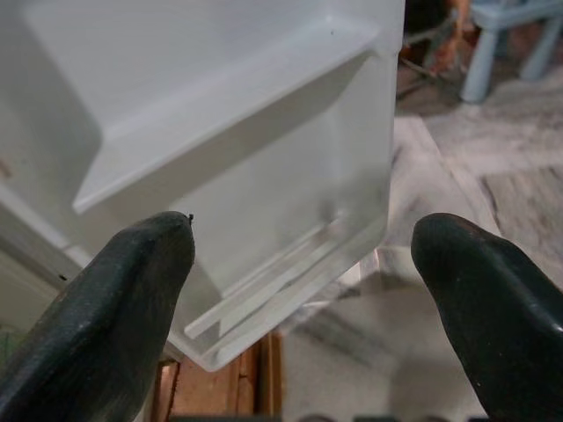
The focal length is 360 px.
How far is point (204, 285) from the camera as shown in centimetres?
49.9

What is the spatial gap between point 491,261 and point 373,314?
0.81 m

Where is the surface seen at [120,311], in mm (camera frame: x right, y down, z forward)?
(-28, 17, 60)

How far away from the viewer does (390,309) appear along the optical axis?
0.83m

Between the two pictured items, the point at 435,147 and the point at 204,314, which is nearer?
the point at 204,314

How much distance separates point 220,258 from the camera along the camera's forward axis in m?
0.49

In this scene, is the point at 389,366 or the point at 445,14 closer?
the point at 389,366

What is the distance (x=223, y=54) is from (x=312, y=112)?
0.488 ft

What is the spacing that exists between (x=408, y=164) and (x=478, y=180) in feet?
0.66

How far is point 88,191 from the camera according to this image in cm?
27.3

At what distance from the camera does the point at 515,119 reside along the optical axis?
46.10 inches

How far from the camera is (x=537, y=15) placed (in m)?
1.08

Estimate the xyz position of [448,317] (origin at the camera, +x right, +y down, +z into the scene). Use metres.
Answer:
(0.042, 0.028, 0.091)

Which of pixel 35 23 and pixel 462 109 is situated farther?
pixel 462 109

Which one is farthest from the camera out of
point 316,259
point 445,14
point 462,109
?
point 462,109

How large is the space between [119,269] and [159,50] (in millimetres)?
292

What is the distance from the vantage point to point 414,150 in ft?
3.79

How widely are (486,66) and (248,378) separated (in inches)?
46.58

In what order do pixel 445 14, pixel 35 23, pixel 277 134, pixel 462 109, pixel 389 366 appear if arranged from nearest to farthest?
pixel 35 23, pixel 277 134, pixel 389 366, pixel 445 14, pixel 462 109

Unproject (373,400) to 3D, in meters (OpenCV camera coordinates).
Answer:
(0.178, 0.382, 0.714)

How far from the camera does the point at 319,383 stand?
0.75 metres

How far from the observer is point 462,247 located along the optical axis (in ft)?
0.26

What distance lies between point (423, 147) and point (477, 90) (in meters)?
0.30
